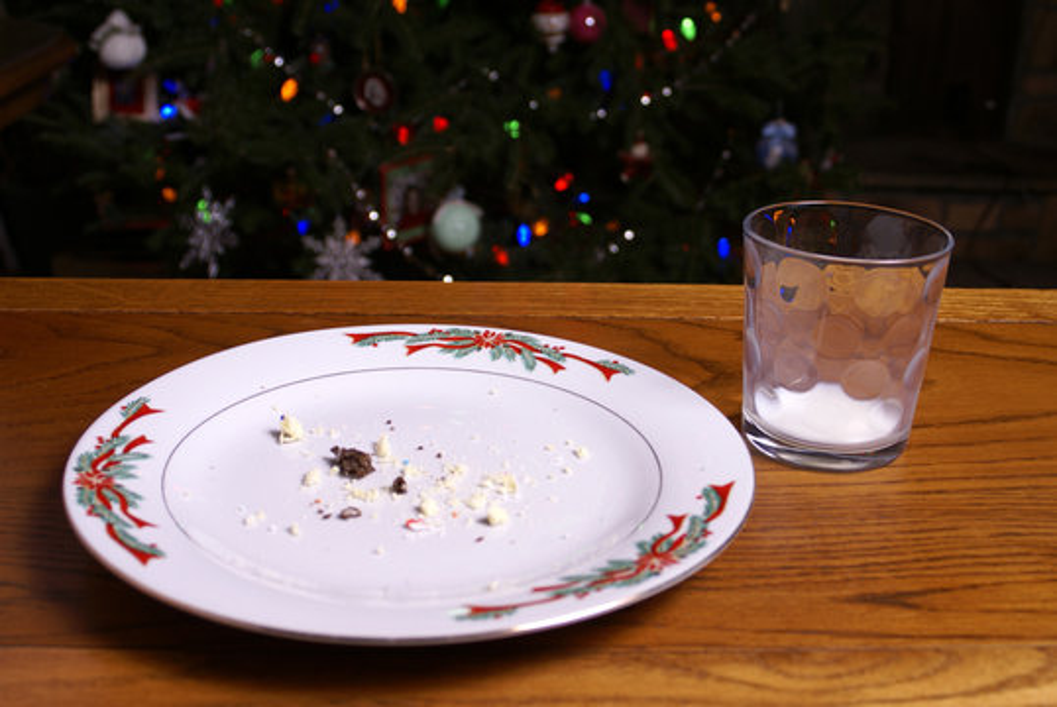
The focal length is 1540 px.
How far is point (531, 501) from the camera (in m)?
0.61
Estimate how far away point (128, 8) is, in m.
1.57
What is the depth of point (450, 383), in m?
0.71
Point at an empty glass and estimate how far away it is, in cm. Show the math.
Position in the image: (837, 328)
Opposite edges: (818, 468), (855, 205)
Span in pixels = sqrt((855 - 818)^2 + (468 - 205)^2) = 266 px
True span: about 11.1 cm
Distance from the camera = focal length * true span / span in pixels = 1540 * 11.1 / 266 = 64.3 cm
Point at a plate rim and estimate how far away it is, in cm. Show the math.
Position in the image: (417, 641)
Opposite edges: (63, 505), (753, 499)
Span in pixels = sqrt((753 - 63)^2 + (505 - 499)^2) = 690 px
True span: about 23.8 cm
Distance from the camera = focal length * true span / span in pixels = 1540 * 23.8 / 690 = 53.1 cm
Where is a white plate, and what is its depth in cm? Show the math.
Position in the image: (458, 454)
Opposite edges: (63, 489), (753, 478)
Span in pixels = sqrt((753 - 63)^2 + (489 - 478)^2) = 690 px
True span: about 27.5 cm
Distance from the camera = focal length * true span / span in pixels = 1540 * 27.5 / 690 = 61.4 cm
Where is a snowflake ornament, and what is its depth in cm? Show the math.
Position in the image: (209, 232)
Opposite edges: (209, 275), (211, 191)
Span in pixels = sqrt((211 - 209)^2 + (275 - 191)^2) = 84 px
True span: about 9.0 cm
Distance from the camera = focal length * true span / span in pixels = 1540 * 9.0 / 84 = 165.0 cm
